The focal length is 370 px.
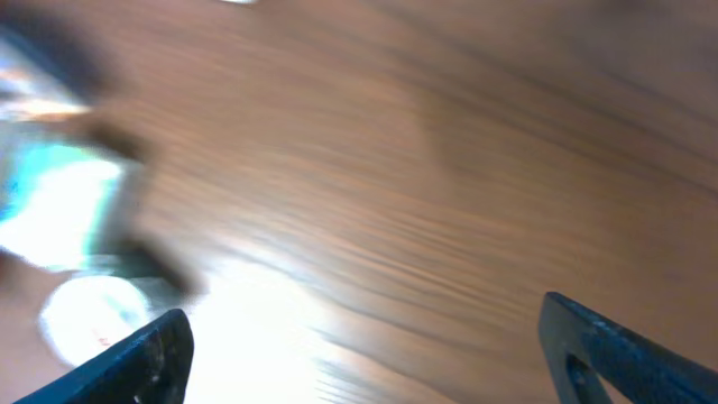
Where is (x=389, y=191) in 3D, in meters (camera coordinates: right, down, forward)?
(0.022, -0.006, 0.235)

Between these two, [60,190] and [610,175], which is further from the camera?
[60,190]

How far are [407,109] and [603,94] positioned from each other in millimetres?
117

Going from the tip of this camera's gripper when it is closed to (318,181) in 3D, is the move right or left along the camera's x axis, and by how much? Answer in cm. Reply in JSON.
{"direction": "left", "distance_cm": 2.4}

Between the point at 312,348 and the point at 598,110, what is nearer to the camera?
the point at 598,110

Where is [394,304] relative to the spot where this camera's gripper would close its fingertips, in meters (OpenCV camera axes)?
(0.026, 0.034, 0.145)

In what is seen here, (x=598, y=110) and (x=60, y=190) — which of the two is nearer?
(x=598, y=110)

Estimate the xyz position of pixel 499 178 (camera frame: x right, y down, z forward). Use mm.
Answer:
(90, -13, 228)

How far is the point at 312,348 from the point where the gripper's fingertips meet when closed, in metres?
0.17

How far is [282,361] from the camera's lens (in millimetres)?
251

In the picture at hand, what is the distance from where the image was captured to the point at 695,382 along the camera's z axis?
53 millimetres

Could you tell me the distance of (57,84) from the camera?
0.22 metres

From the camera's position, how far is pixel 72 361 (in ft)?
0.86

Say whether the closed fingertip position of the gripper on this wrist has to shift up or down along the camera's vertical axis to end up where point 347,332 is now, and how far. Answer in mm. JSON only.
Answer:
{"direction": "down", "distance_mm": 54}

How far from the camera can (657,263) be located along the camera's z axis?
8.74 inches

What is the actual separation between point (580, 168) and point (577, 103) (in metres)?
0.04

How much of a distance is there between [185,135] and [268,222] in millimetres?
82

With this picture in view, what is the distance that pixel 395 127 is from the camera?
9.11 inches

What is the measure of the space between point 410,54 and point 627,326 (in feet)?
0.72

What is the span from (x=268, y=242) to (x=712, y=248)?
0.28 m

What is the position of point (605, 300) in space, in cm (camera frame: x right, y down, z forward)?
(15.7, 6.3, 22.7)

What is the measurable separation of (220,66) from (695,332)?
1.130 ft

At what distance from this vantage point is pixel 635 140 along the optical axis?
0.715 ft

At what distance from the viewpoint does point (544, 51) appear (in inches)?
8.64

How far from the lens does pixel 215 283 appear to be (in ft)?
0.82
